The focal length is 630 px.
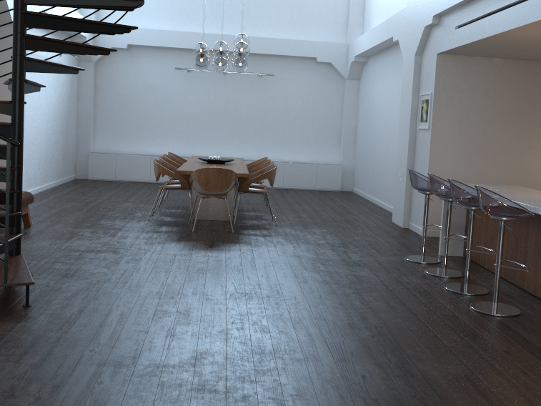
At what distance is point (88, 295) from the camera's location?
505 centimetres

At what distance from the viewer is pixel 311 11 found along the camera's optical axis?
14.3m

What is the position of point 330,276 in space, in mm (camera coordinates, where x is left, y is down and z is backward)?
(-574, 704, -6057)

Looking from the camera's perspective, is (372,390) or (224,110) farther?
(224,110)

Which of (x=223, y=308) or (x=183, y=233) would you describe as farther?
(x=183, y=233)

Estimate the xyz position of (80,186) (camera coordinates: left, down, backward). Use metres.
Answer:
(3.70, -0.32, -12.53)

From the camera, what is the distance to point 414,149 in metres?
9.26

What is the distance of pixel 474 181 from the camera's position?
28.5ft

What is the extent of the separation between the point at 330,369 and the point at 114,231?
188 inches

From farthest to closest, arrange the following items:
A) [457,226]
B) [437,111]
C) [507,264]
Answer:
1. [437,111]
2. [457,226]
3. [507,264]

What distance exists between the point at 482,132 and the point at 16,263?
6.19 m

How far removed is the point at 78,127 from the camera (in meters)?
14.0

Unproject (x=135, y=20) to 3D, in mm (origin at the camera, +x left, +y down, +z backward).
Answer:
(2993, -4051, -14038)

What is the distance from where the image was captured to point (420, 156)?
8.96m

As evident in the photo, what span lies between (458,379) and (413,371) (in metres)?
0.26

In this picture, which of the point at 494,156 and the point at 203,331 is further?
the point at 494,156

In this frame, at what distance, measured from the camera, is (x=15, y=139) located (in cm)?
537

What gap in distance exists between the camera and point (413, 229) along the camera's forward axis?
30.0 ft

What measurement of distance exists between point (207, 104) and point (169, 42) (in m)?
1.59

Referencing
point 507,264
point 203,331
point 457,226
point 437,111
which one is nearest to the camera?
point 203,331

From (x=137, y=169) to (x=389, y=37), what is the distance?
6.36m

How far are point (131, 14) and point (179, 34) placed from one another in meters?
1.18

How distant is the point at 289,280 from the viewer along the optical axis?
19.2 feet
